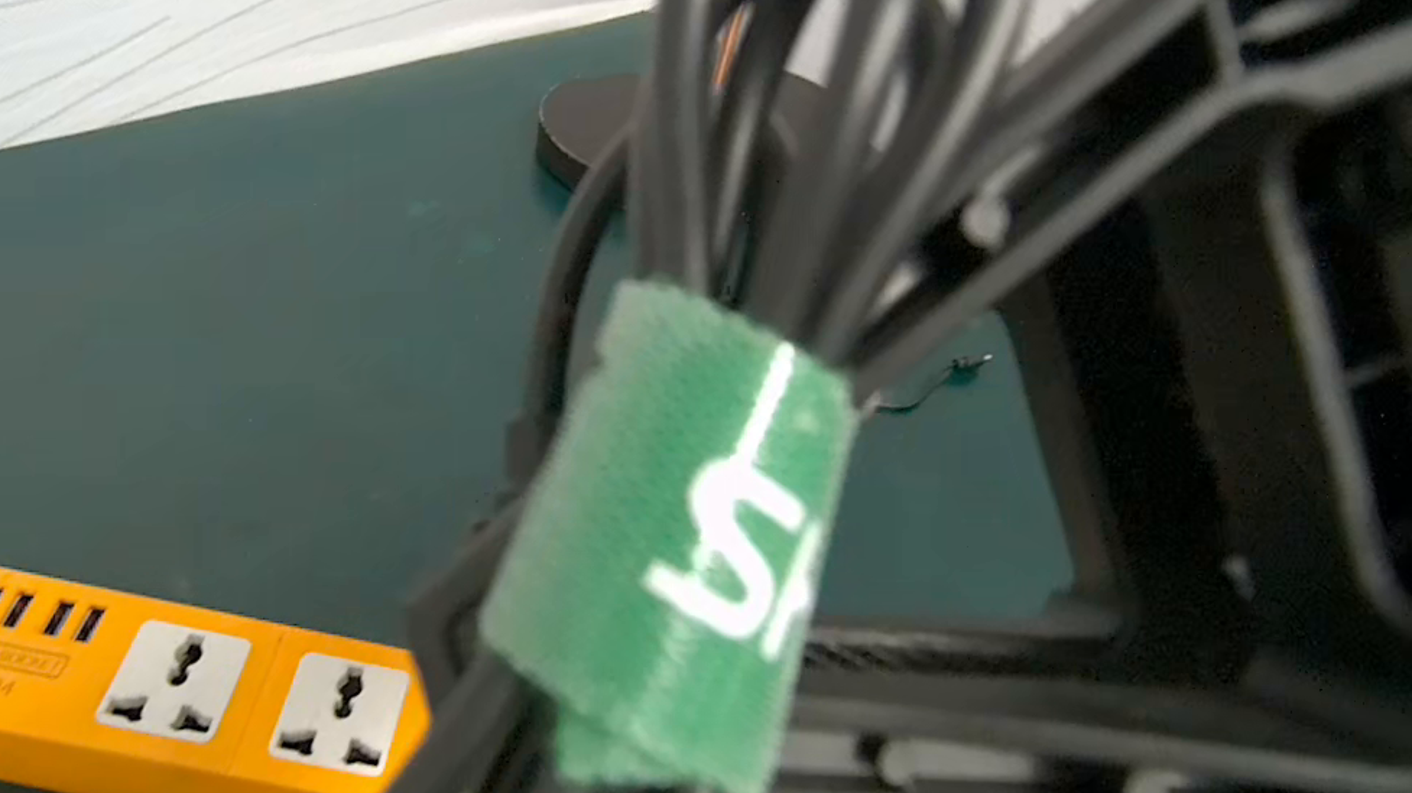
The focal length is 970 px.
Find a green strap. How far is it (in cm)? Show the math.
Pixel: (662, 530)
Opposite edges: (598, 788), (743, 317)
Size in the image = √((743 − 598)² + (788 − 317)²) = 493 px
Real size ≈ 3.1 cm
Distance = focal length × real size / size in the image = 970 × 3.1 / 493 = 6.1 cm
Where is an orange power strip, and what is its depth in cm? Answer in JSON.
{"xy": [152, 696], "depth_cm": 27.3}
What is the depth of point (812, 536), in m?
0.067
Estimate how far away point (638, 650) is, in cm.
6.2
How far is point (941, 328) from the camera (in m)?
0.070
